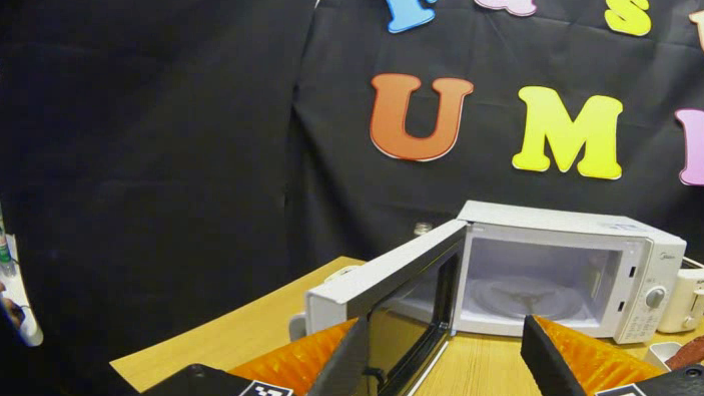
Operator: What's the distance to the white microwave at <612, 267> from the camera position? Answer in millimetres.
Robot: 384 millimetres
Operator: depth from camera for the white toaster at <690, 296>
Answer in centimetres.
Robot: 30.6 centimetres
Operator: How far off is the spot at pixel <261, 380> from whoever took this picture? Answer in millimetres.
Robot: 92 millimetres
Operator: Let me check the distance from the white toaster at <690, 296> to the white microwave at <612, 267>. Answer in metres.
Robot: 0.206 metres
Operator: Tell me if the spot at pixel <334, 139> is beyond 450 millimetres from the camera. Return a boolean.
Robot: True
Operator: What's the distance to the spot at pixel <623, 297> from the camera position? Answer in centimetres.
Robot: 35.9 centimetres
